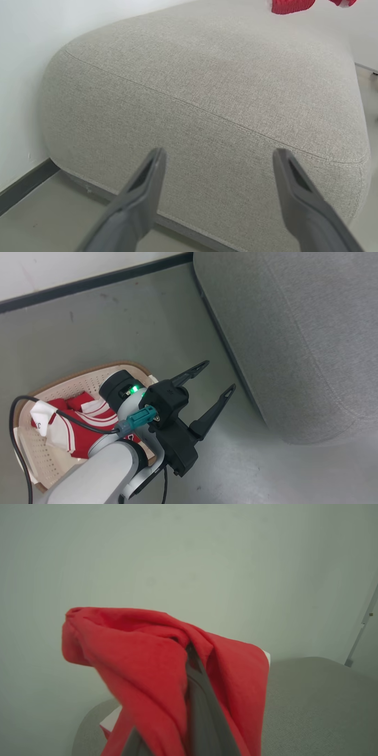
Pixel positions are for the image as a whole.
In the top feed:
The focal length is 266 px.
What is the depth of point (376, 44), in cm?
163.6
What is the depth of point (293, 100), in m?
0.409
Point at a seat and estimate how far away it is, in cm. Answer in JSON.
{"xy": [218, 74], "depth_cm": 41.7}
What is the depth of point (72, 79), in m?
0.394
